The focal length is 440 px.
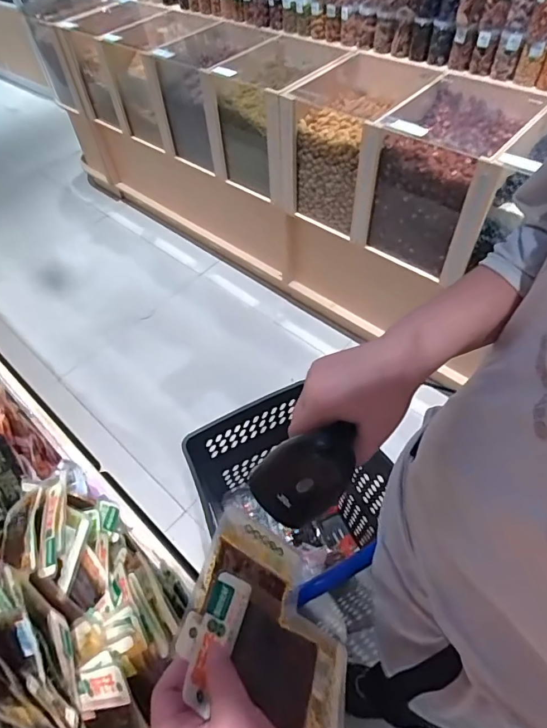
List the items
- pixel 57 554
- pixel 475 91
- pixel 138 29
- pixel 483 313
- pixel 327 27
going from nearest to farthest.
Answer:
pixel 483 313, pixel 57 554, pixel 475 91, pixel 327 27, pixel 138 29

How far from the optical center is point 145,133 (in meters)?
2.109

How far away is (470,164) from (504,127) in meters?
0.221

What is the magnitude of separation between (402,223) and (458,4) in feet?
2.113

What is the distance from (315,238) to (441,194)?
0.602 meters

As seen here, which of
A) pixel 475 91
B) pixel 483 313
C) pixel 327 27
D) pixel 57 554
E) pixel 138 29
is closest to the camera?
pixel 483 313

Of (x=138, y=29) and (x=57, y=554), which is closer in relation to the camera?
(x=57, y=554)

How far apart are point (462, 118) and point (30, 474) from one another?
1519mm

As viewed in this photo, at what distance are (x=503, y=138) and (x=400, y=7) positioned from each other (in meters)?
0.535

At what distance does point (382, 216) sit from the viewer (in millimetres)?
1387

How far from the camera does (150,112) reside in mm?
2043

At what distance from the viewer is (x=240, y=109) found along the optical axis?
1618 mm

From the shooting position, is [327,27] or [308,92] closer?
[308,92]

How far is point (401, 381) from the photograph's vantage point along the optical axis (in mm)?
381

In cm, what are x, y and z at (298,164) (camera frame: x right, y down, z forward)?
(8.5, -70.2, 151.7)

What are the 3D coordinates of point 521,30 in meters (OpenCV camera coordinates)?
(0.690, -0.932, 1.199)

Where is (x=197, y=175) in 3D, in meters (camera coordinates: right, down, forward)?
(-0.342, -0.845, 1.917)

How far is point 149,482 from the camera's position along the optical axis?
164.5 cm

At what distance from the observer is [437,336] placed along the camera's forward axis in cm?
38.0

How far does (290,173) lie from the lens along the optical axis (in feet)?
5.108

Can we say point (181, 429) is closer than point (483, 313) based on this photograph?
No

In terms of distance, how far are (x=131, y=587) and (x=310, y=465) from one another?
9.76 inches

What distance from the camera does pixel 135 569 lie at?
47.9cm
